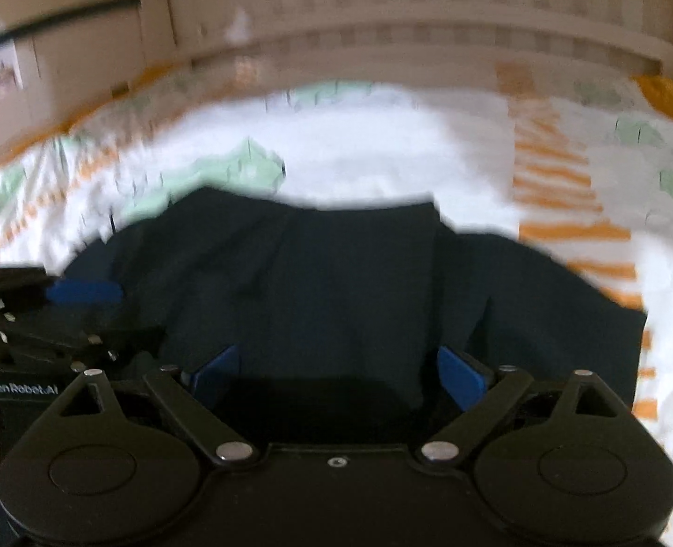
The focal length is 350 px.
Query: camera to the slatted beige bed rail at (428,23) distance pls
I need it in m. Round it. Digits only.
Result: 0.78
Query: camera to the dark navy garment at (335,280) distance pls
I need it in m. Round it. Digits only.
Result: 0.18
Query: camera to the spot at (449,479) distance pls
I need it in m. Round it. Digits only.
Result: 0.05
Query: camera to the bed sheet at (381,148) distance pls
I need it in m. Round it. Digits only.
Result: 0.41
